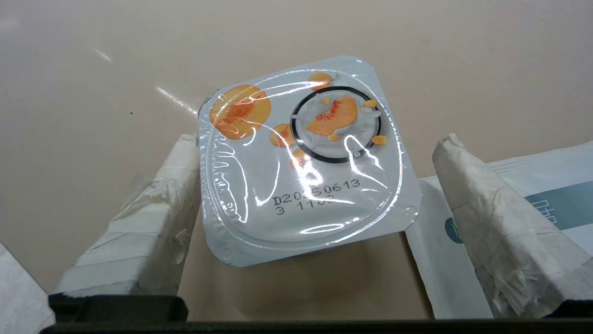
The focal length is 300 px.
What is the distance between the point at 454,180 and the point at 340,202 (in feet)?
0.129

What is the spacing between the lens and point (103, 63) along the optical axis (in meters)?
0.208

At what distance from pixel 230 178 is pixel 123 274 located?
0.041 m

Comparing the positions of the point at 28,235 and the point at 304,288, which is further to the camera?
the point at 28,235

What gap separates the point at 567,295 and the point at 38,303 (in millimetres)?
202

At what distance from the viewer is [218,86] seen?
190mm

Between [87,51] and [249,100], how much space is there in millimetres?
180

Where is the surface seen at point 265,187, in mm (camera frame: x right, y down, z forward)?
(-10, 6, 95)

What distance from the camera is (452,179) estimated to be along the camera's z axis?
0.099m

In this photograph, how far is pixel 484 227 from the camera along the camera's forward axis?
0.271 ft

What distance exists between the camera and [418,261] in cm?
13.3

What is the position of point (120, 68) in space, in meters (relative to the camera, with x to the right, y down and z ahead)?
(-0.121, -0.068, 0.204)

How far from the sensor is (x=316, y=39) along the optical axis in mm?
198

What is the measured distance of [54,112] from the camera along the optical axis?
7.65 inches

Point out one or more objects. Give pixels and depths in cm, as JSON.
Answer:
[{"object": "cup", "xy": [301, 158], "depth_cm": 9.7}]

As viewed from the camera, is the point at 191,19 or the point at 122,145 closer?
the point at 122,145

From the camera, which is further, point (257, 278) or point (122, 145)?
point (122, 145)

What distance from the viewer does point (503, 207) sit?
8.1 cm
